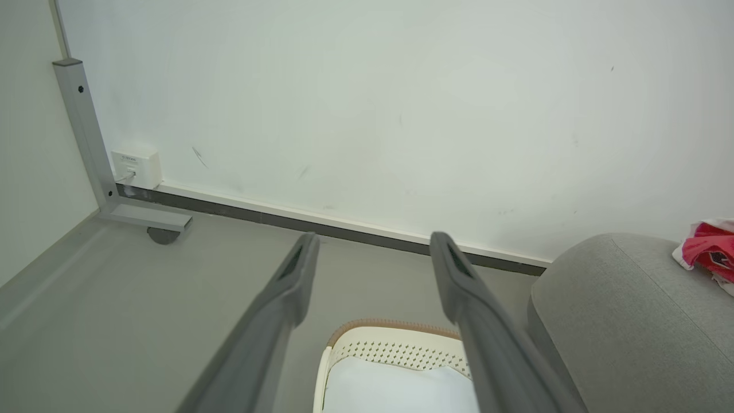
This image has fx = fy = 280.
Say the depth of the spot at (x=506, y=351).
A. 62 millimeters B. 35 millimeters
A. 62 millimeters

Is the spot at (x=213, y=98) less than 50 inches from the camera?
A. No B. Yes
B. Yes

